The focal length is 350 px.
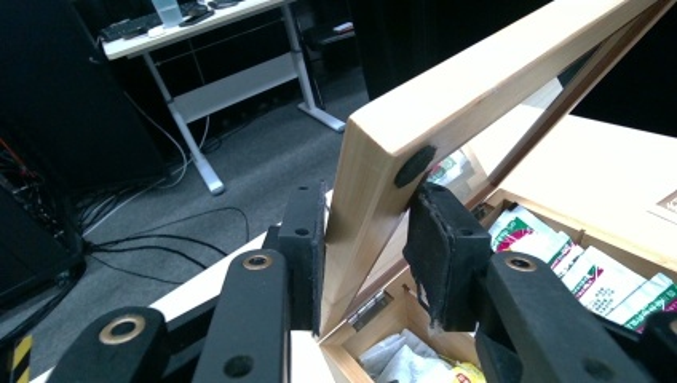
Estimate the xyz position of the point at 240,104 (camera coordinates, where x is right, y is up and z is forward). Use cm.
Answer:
(-63.3, 56.3, 222.9)

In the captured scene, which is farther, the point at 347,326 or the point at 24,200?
the point at 24,200

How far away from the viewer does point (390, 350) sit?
271 mm

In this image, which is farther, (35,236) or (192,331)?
(35,236)

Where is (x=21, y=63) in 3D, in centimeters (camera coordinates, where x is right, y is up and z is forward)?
(-122.0, 49.6, 132.6)

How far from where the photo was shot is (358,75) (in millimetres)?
2558

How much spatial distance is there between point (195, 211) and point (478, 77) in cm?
169.9

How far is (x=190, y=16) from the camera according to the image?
1340 millimetres

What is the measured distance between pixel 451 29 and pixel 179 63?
1.284m

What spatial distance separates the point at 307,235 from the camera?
0.257 feet

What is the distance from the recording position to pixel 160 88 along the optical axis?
1614mm

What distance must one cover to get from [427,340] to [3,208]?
1521mm

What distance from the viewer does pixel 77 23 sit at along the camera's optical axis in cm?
126.0

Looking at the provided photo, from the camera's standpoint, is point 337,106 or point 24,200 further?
point 337,106

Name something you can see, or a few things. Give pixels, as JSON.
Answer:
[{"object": "glass-paned lid", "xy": [479, 88]}]

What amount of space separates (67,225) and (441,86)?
1919 mm

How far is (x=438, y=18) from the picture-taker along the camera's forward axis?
1.505 m

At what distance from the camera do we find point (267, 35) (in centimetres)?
187.1
